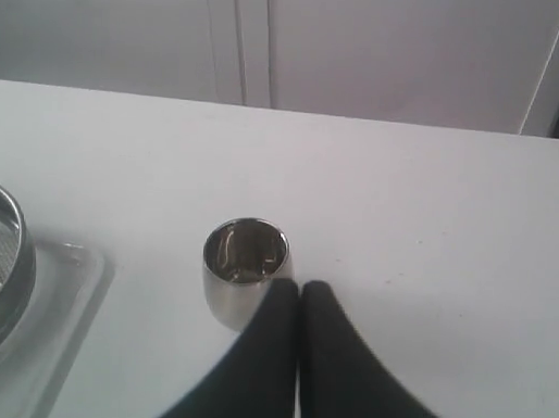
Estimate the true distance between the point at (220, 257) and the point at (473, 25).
~77.5 cm
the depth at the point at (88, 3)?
~115.6 cm
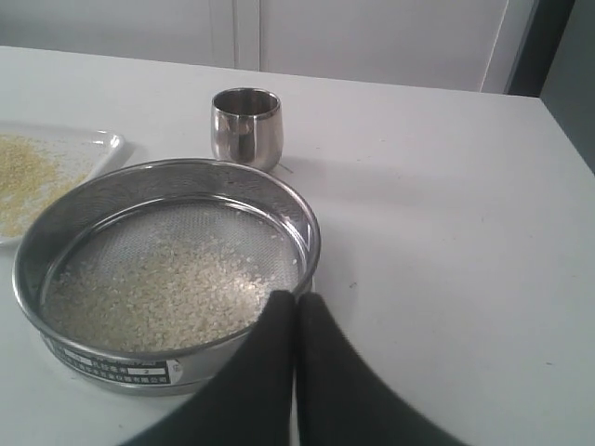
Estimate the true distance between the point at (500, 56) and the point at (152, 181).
~95.4 cm
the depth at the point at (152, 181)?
~42.7 cm
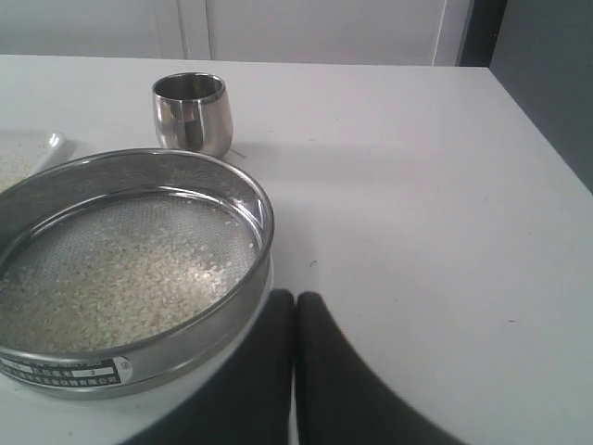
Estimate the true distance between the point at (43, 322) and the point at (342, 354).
~29.1 cm
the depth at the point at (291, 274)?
~35.4 cm
